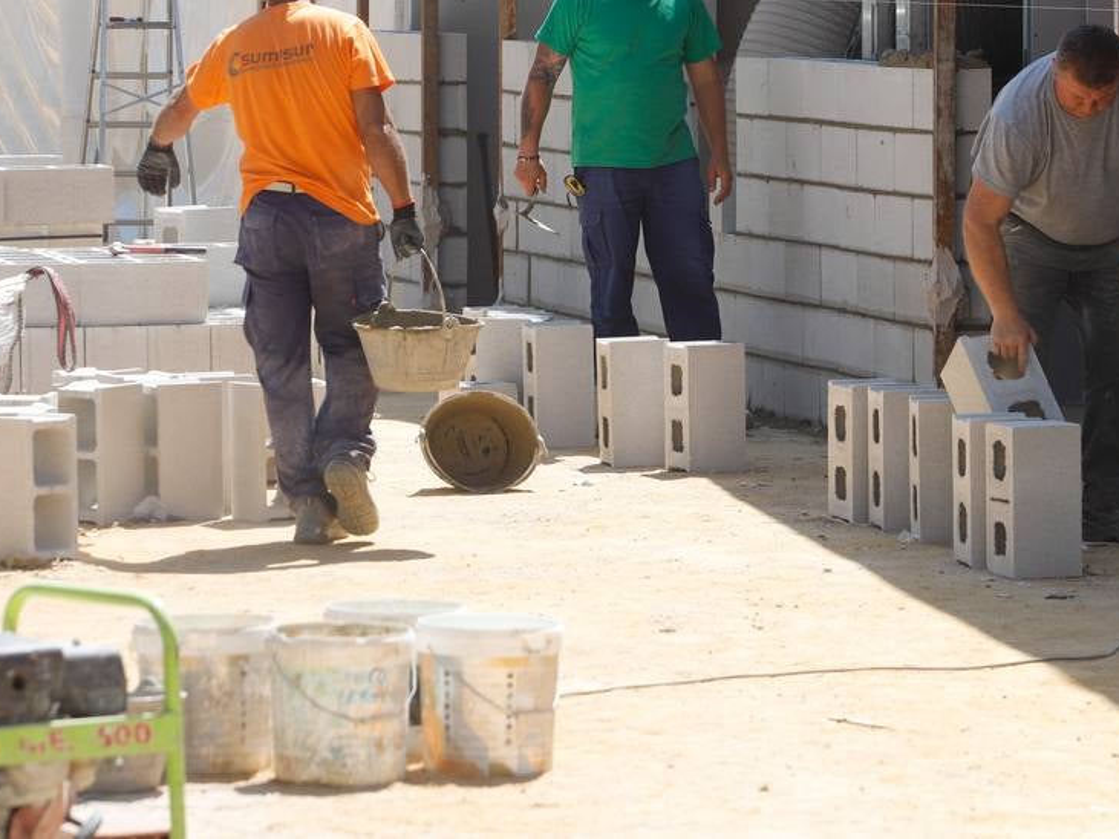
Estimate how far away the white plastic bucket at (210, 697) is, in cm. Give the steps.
Edge pixels: (199, 614), (199, 780)
Actual span: about 33.7 cm
Apparent span = 780 - 614 = 166 px
Focal length: about 4600 px
Distance from the camera = focal length * actual span / apparent span = 4600 * 33.7 / 166 = 933.9 cm
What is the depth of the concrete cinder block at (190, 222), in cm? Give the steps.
Edge pixels: (153, 223), (238, 223)
Actual span: about 38.2 cm
Apparent span = 238 - 153 = 85 px
Distance from the camera = focal length * actual span / apparent span = 4600 * 38.2 / 85 = 2067.3 cm
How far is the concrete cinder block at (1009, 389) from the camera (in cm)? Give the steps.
Edge pixels: (939, 378), (1049, 384)
Actual span: about 32.2 cm
Apparent span = sqrt((1049 - 939)^2 + (384 - 378)^2) = 110 px
Distance from the camera = focal length * actual span / apparent span = 4600 * 32.2 / 110 = 1346.5 cm
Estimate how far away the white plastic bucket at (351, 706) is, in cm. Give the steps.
Edge pixels: (342, 622), (342, 790)
Actual span: about 33.6 cm
Apparent span = 790 - 622 = 168 px
Distance from the camera = focal length * actual span / apparent span = 4600 * 33.6 / 168 = 920.0 cm
